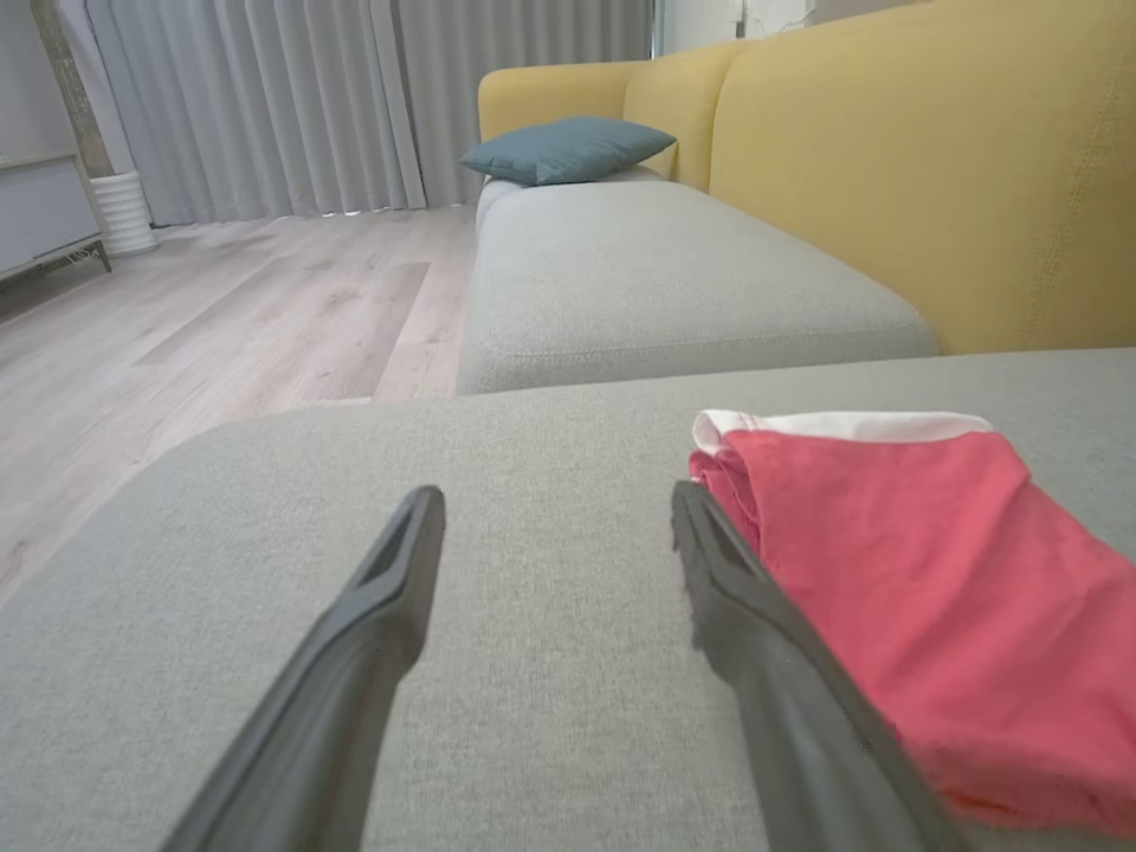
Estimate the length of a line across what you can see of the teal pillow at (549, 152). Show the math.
Physical span: about 64.3 cm
Edges: (462, 164), (673, 137)
Apparent span = sqrt((673 - 462)^2 + (164 - 137)^2) = 213 px
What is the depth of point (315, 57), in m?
3.102
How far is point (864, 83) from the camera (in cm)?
83.8
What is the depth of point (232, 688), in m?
0.238
